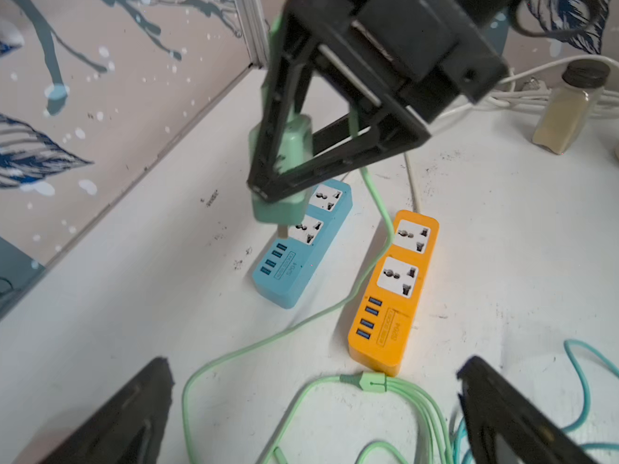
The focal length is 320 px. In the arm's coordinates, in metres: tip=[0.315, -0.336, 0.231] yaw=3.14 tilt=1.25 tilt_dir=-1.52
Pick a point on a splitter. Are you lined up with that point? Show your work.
Splitter: at (371, 383)
Spot straight below the gripper: (356, 463)
Gap right in the picture ≈ 0.018 m
Gap up in the picture ≈ 0.051 m
Picture right, in the arm's axes = (cos(yaw), sin(yaw)) = (cos(3.14), sin(3.14)) = (-1.000, 0.002)
Picture up, in the arm's axes = (-sin(yaw), cos(yaw)) = (-0.002, -1.000)
Move = gap right × picture right + gap up × picture up = 0.018 × (-1.000, 0.002) + 0.051 × (-0.002, -1.000) = (-0.018, -0.051) m
New position = tip + move = (0.315, -0.336) + (-0.018, -0.051) = (0.297, -0.387) m
Distance to move = √((-0.018)² + (-0.051)²) = 0.054 m
Lined up (within 0.02 m)? 0.054 ≥ 0.02, so no
